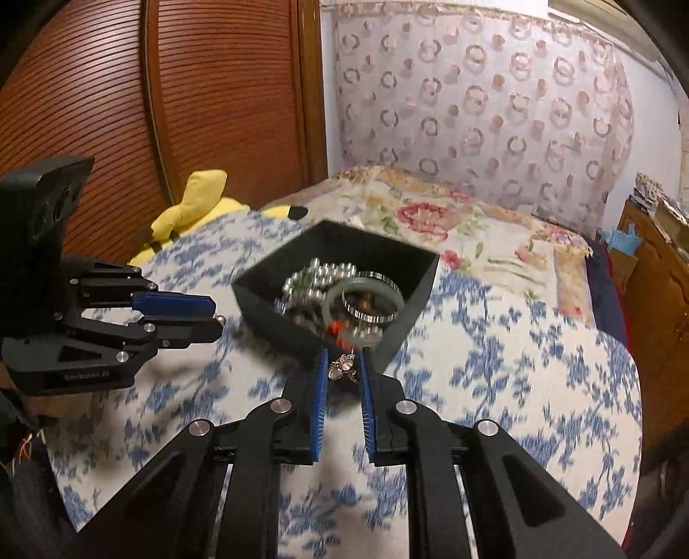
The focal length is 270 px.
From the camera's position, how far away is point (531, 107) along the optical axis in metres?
1.090

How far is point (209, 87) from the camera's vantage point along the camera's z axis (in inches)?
25.16

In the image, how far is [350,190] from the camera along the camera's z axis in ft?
3.752

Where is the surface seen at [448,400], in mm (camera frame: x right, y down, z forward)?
(79, 83, 176)

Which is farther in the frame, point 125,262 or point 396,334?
point 125,262

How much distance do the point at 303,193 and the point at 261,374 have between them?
40.98 inches

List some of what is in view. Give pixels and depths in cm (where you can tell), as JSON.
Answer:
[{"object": "metal bangle", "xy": [373, 299]}, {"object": "small silvery ornament", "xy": [343, 368], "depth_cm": 12.7}]

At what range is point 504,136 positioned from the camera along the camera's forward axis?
4.389ft

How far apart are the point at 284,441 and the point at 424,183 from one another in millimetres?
1377

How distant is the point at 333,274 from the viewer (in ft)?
0.827

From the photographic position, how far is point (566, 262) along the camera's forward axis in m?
0.751

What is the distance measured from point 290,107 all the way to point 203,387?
1244 millimetres

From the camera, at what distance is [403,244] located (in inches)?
9.21

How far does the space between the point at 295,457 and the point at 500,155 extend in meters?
2.027

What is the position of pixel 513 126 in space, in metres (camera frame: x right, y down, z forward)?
(1.151, -1.105, 1.255)

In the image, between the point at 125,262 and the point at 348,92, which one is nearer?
the point at 125,262

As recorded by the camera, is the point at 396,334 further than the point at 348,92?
No

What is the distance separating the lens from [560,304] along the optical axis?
23.63 inches
